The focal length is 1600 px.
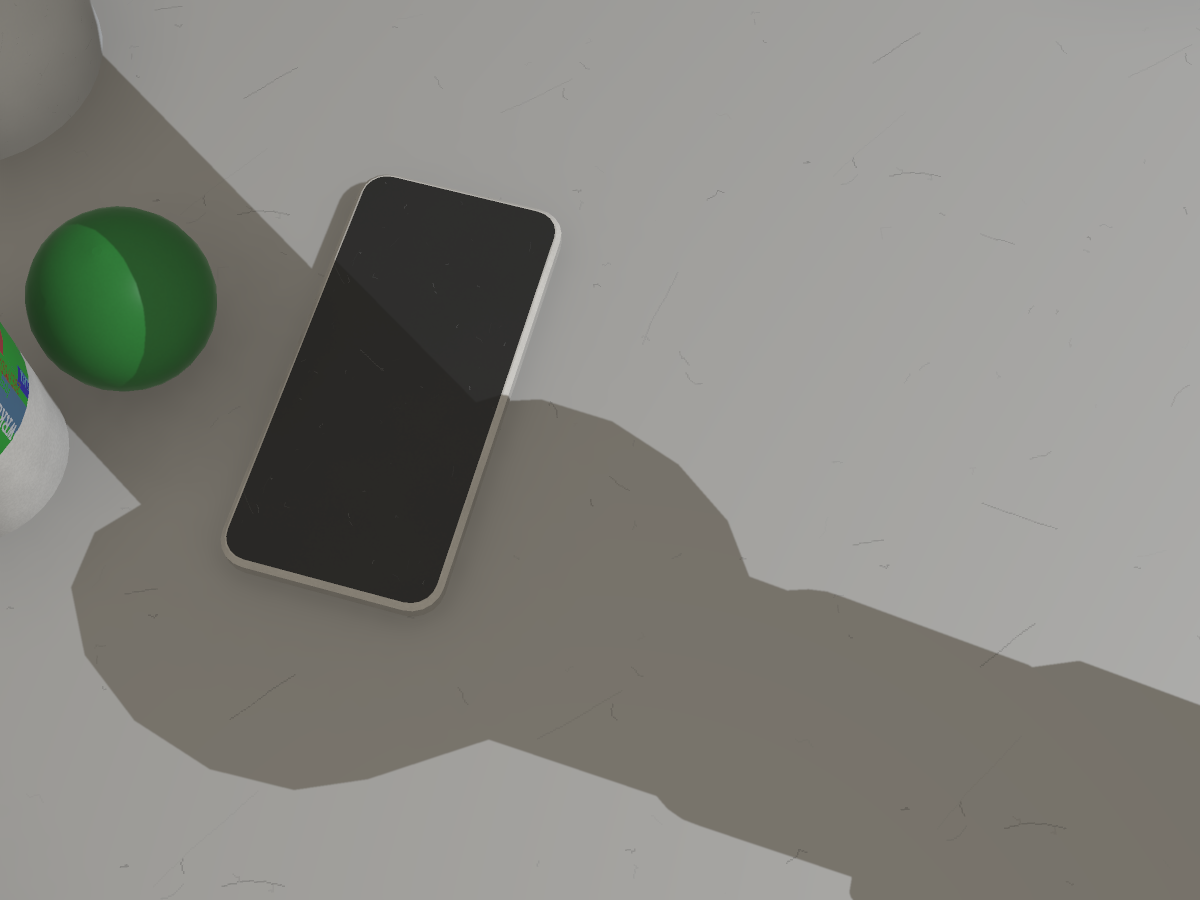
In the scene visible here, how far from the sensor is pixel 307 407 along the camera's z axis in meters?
0.501

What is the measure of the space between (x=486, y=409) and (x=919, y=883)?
0.626ft

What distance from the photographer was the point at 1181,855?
17.86 inches

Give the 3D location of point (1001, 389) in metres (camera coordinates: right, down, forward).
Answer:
(0.129, -0.019, 0.514)

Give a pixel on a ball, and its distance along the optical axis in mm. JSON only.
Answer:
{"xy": [121, 299], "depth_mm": 466}

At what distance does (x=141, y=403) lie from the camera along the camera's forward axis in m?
0.510

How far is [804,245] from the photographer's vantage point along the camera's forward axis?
1.758 ft

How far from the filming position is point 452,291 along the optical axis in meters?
0.518

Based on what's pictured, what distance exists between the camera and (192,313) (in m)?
0.480

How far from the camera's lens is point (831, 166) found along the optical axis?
54.9cm

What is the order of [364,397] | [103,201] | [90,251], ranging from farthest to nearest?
[103,201]
[364,397]
[90,251]

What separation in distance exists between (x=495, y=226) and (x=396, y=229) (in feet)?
0.107

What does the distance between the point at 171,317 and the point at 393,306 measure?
74 millimetres

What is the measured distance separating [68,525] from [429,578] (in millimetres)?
115

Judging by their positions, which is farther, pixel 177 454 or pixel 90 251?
pixel 177 454

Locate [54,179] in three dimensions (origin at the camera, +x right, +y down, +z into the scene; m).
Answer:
(-0.186, -0.092, 0.545)

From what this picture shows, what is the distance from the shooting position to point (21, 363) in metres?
0.465

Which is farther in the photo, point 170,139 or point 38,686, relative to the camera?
point 170,139
